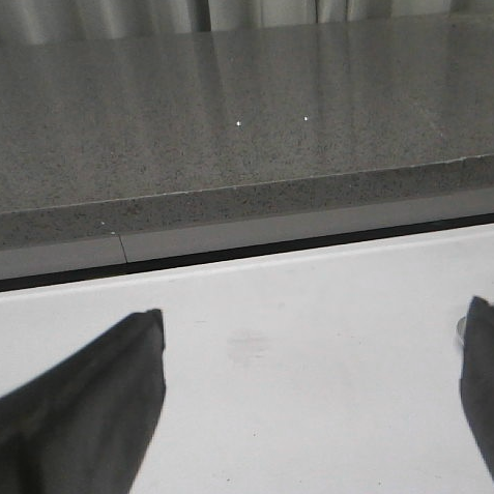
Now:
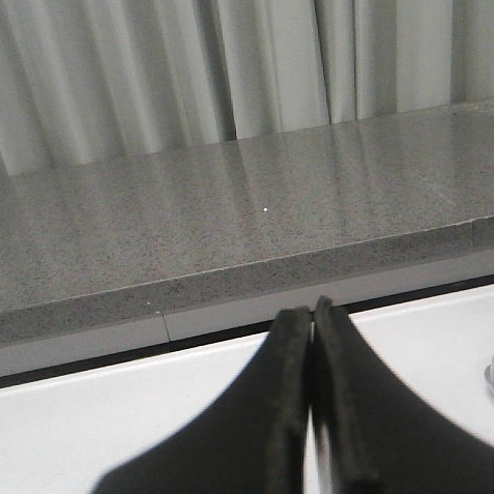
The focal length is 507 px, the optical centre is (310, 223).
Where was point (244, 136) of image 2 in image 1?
[220, 28]
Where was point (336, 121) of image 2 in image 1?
[323, 20]
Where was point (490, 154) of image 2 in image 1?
[488, 80]
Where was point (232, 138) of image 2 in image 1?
[205, 29]
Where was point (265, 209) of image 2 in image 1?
[238, 123]
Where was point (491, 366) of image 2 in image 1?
[465, 317]
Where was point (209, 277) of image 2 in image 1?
[172, 200]
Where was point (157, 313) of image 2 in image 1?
[113, 234]
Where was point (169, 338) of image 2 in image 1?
[126, 259]
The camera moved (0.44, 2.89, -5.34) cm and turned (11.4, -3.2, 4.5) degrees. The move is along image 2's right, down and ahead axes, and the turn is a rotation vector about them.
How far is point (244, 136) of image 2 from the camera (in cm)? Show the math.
Same point in image 1: (220, 28)
Lens distortion: small
Corrected for the turn = (220, 28) rotated by (-11.4, 3.2, -4.5) degrees = (243, 144)
Shift in y = 144 − 136 = 8 px, too small to triangulate
Depth ≈ 116.4 cm
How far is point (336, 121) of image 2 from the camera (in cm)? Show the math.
Same point in image 1: (323, 20)
Lens distortion: small
Corrected for the turn = (323, 20) rotated by (-11.4, 3.2, -4.5) degrees = (339, 128)
Shift in y = 128 − 121 = 7 px, too small to triangulate
Depth ≈ 118.3 cm
